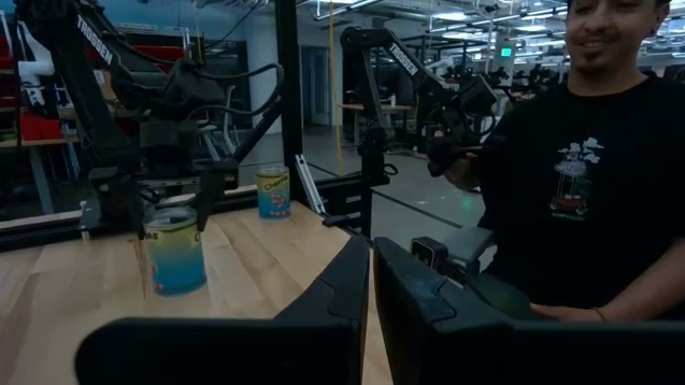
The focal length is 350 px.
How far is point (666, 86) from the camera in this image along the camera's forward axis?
1.804 feet

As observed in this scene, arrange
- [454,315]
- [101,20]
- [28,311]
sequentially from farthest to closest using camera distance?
1. [101,20]
2. [28,311]
3. [454,315]

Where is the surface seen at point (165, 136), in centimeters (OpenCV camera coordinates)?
(-22.3, -7.1, 43.8)

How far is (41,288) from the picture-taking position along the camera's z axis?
1.524 ft

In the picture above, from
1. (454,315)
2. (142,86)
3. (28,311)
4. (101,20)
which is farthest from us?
(101,20)

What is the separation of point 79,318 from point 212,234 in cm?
25.0

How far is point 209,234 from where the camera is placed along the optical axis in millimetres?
632

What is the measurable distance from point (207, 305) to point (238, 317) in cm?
5.1

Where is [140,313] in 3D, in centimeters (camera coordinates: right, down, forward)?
(-24.2, 14.5, 41.3)

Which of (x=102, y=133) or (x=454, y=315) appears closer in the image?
(x=454, y=315)

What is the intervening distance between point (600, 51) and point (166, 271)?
2.343ft

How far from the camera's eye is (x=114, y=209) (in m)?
0.651

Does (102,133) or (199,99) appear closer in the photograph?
(199,99)

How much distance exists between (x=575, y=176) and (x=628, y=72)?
183 mm

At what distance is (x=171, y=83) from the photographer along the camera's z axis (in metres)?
0.471

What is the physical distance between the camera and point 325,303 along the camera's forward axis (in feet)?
0.209

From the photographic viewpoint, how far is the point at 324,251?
566mm

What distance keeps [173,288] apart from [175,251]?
0.172ft

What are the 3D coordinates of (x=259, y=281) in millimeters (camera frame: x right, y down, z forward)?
(-114, 123, 479)

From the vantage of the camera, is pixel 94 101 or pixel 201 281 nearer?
pixel 201 281

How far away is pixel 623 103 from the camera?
22.24 inches

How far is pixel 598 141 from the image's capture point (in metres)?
0.573

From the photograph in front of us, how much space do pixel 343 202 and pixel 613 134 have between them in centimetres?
55.2
